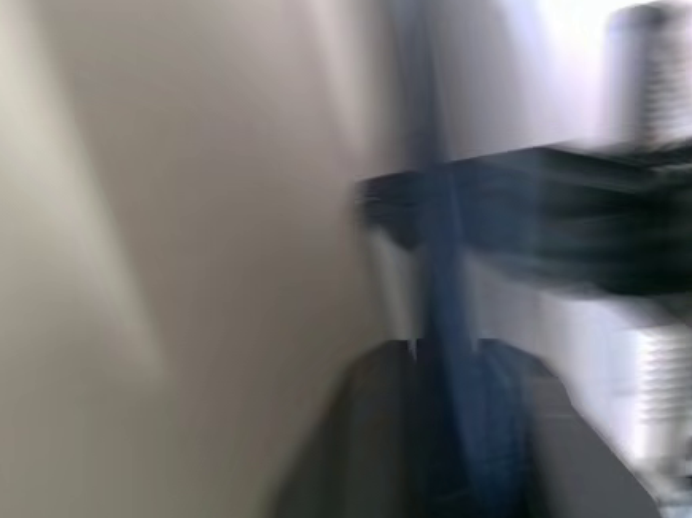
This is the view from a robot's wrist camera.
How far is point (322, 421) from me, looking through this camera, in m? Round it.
0.07 meters

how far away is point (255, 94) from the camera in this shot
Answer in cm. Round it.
13 centimeters

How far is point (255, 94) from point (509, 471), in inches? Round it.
4 inches

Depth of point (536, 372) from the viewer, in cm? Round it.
8 centimeters

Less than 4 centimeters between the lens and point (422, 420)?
No

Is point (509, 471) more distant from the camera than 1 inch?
Yes

